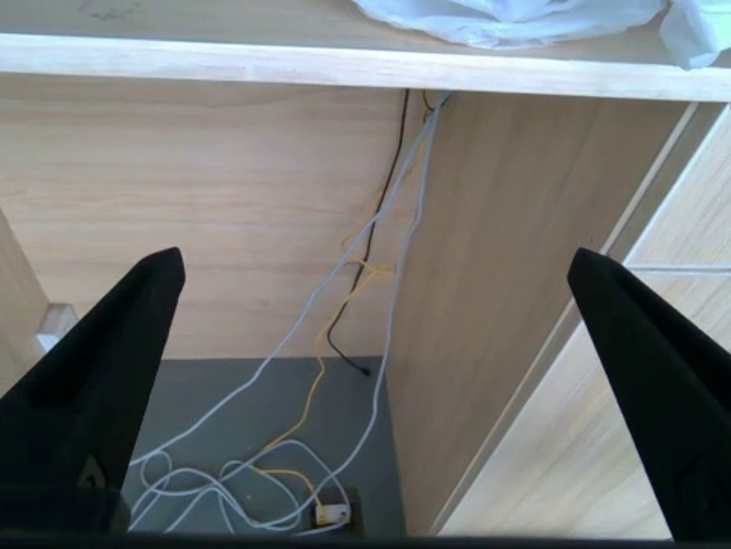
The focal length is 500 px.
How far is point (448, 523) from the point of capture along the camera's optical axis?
2.384ft

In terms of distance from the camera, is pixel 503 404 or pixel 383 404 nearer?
pixel 503 404

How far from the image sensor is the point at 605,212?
0.386 meters

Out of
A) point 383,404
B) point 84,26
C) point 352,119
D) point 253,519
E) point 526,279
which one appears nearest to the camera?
point 84,26

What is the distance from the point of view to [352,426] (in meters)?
1.087

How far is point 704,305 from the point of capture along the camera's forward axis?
0.470 meters

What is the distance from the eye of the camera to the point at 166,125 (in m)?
0.755

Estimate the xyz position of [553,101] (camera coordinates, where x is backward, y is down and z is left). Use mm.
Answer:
(-458, -152, -165)

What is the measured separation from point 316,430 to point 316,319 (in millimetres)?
238

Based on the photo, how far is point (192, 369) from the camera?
1.122 meters

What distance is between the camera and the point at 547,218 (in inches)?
18.26

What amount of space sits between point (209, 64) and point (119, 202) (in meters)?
0.675

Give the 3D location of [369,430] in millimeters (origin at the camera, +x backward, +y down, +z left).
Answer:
(-1087, 340, -4)

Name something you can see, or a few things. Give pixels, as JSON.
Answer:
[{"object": "bag", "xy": [526, 19]}]

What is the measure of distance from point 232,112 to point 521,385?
1.818ft

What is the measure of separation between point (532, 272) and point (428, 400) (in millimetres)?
404

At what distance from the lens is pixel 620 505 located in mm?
700

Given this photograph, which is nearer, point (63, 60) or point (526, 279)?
point (63, 60)
